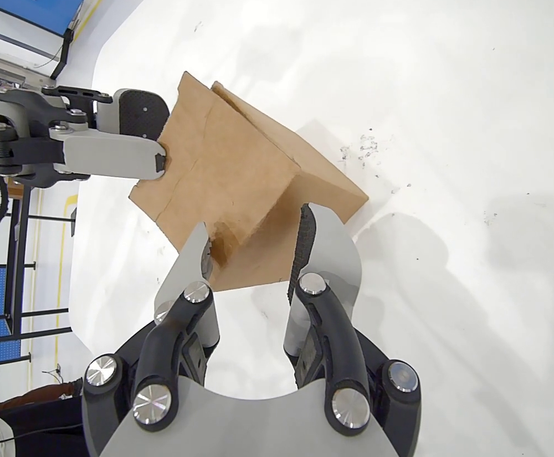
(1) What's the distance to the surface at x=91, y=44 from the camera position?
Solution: ~2559 mm
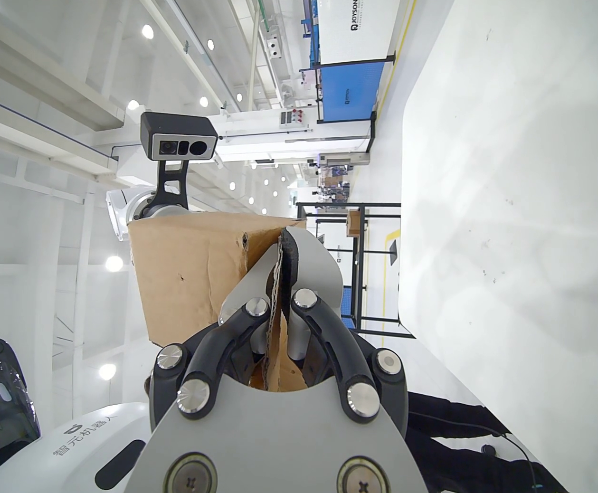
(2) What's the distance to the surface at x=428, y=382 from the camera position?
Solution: ~1827 mm
